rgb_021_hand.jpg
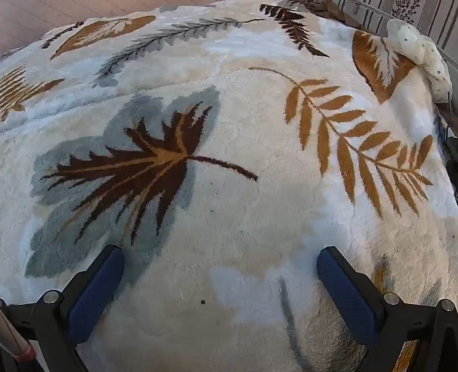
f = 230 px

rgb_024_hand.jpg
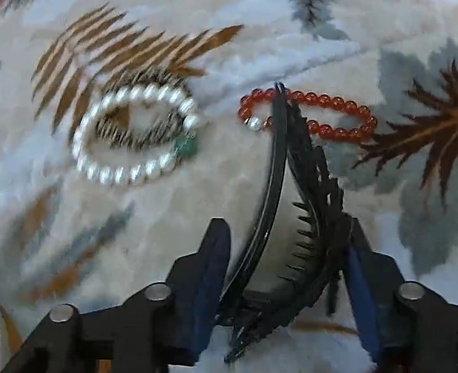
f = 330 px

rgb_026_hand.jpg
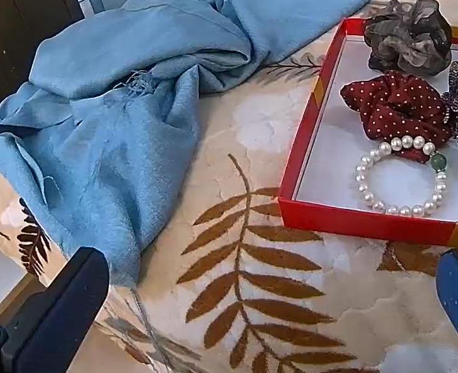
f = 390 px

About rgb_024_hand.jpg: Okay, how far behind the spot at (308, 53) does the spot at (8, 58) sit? About 4.1 cm further away.
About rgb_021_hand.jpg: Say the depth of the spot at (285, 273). Somewhere near 10.1 cm.
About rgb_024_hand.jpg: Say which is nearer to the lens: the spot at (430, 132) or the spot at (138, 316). It's the spot at (138, 316).
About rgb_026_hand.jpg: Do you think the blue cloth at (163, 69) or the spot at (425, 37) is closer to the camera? The spot at (425, 37).
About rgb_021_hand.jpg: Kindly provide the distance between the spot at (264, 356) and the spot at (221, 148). About 11.5 cm.
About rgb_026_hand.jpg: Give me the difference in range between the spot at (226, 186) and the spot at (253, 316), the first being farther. Just about 6.0 cm.
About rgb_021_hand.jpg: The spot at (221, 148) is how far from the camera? Roughly 14.1 cm.
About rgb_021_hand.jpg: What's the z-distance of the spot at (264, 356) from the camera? About 7.9 cm.
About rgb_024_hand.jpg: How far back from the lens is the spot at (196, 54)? Somewhere near 20.6 cm.
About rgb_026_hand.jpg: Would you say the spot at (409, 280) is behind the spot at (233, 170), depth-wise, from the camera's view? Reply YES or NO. NO
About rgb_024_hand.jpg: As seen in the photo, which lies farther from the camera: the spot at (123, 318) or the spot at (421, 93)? The more distant is the spot at (421, 93).
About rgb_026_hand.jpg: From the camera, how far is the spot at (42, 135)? Roughly 40.9 cm.
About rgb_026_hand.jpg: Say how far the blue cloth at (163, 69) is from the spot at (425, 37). About 24.5 cm, straight-line.
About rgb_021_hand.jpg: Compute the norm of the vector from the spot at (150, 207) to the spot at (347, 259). Straight line: 10.6 cm.
